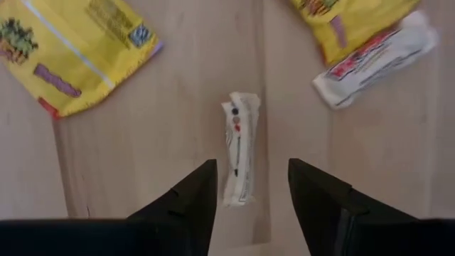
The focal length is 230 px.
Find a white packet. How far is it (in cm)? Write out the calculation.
Position in the image: (240, 109)
Endpoints: (241, 93), (241, 205)
Span in pixels = 205 - 93 = 112 px
Real span: about 7.2 cm
Distance = focal length * real span / span in pixels = 230 * 7.2 / 112 = 14.8 cm
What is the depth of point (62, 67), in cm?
12.8
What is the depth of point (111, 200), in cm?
15.4
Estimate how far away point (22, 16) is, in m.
0.12
